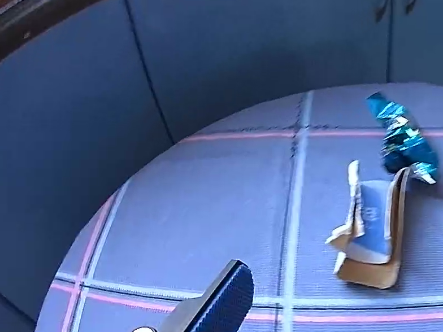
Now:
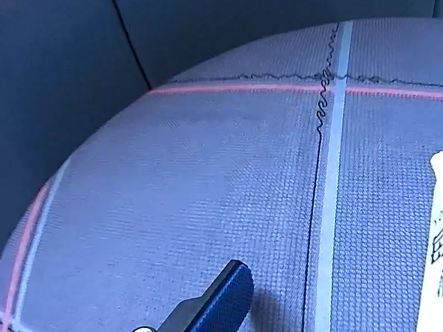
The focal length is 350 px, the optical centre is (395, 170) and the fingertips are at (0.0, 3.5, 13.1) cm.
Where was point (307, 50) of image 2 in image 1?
[283, 111]
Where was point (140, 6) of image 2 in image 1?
[165, 81]
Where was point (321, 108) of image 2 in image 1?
[292, 146]
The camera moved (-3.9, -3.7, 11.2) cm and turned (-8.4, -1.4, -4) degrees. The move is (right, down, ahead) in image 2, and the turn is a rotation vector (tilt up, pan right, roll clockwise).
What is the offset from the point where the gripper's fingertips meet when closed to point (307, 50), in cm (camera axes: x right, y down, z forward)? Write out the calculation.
In image 1: (283, 111)
Lens distortion: too large to triangulate
Estimated depth ≈ 19.5 cm
Right of the camera ≈ -5.2 cm
Down from the camera ≈ -7.2 cm
From the fingertips = (right, down, depth) − fingertips = (-5.2, -7.2, 19.5) − (0.0, 3.5, 13.1) = (-5.2, -10.7, 6.4) cm
Is that point where the fingertips would close? no
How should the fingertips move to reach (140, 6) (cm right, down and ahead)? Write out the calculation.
In image 1: (165, 81)
Lens distortion: too large to triangulate
Estimated depth ≈ 19.7 cm
Right of the camera ≈ -19.9 cm
Down from the camera ≈ -12.9 cm
From the fingertips = (right, down, depth) − fingertips = (-19.9, -12.9, 19.7) − (0.0, 3.5, 13.1) = (-19.9, -16.4, 6.6) cm
Is that point where the fingertips would close? no
